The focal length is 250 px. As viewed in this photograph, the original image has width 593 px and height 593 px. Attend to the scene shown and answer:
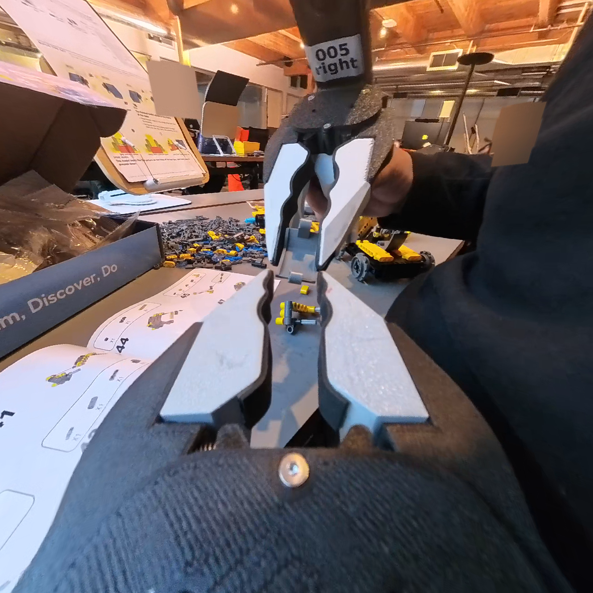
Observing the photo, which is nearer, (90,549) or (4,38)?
(90,549)

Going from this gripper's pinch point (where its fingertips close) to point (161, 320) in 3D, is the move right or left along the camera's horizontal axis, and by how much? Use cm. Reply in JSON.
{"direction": "left", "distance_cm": 12.5}

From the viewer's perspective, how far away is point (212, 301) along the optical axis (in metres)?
0.282

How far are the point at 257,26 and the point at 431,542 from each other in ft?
22.710

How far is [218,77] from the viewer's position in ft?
5.432

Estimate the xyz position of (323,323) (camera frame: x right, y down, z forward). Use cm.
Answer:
(1.2, 1.2, 10.8)

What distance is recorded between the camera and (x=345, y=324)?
0.093 metres

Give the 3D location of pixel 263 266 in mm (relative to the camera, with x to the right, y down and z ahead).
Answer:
(-50, -45, 376)

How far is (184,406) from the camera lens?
0.215 feet

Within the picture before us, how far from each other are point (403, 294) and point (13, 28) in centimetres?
778.8

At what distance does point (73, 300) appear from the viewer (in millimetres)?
242

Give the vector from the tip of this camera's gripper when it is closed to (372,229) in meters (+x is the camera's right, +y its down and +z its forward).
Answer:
(0.140, -0.109, 0.304)

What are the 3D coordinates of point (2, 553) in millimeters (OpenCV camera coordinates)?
(-117, 103, 100)

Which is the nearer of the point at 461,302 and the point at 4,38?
the point at 461,302

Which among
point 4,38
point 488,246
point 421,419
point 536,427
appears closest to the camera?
point 421,419

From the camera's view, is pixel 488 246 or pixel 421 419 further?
pixel 488 246

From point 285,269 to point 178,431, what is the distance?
107mm

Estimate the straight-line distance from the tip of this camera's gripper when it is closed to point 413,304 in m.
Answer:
0.135

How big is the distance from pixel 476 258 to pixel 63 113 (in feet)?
1.480

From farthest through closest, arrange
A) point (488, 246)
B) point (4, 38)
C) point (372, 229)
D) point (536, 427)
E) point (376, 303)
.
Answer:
1. point (4, 38)
2. point (372, 229)
3. point (376, 303)
4. point (488, 246)
5. point (536, 427)

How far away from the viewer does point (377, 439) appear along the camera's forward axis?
0.065 m

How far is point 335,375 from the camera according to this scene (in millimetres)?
74

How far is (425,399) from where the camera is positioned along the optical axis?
6.7cm

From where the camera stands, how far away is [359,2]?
0.145m

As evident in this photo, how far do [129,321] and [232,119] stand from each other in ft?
7.489

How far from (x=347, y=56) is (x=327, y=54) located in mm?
15

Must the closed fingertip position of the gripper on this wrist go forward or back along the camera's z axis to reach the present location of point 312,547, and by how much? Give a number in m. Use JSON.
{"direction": "back", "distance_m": 0.112}
